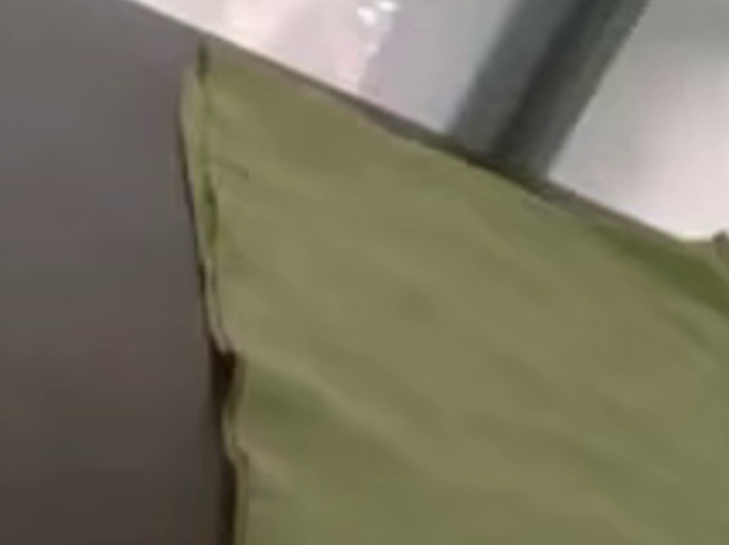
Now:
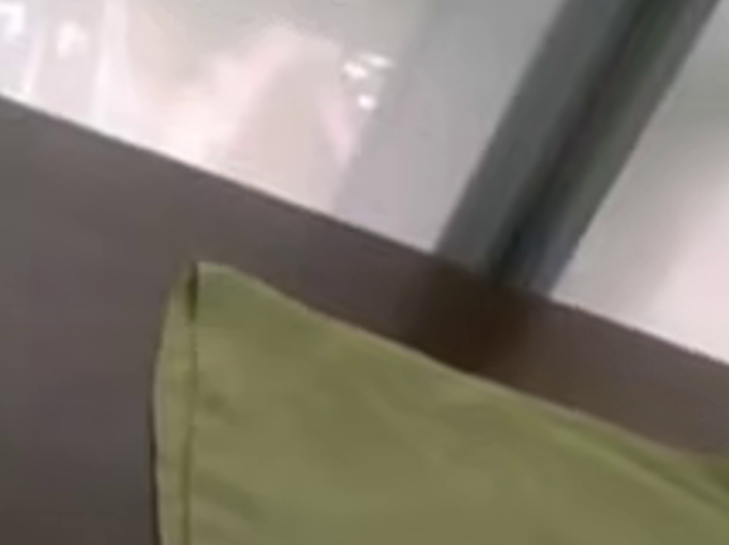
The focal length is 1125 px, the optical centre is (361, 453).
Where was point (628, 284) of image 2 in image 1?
[618, 176]
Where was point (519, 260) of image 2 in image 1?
[520, 141]
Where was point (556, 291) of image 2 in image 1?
[553, 171]
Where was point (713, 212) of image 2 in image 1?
[691, 120]
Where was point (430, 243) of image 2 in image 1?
[442, 125]
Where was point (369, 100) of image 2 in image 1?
[388, 5]
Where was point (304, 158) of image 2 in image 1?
[330, 55]
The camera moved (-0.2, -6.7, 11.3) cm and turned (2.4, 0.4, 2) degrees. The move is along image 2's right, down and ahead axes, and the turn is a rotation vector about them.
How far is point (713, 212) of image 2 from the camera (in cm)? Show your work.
Match in image 1: (691, 120)
Lens distortion: small
Corrected for the turn = (691, 120) rotated by (-2.4, -0.4, -2) degrees = (668, 160)
Disparity in y = 160 − 212 = -52 px
Pixels from centre = 160 − 453 = -293 px
Depth = (focal length × move down − pixels from centre × move ahead) / disparity = (1125 × (-6.7) − (-293) × 11.3) / (-52) = (-7537.5 − (-3310.9)) / (-52) = -4226.6 / (-52) = 81.3 cm
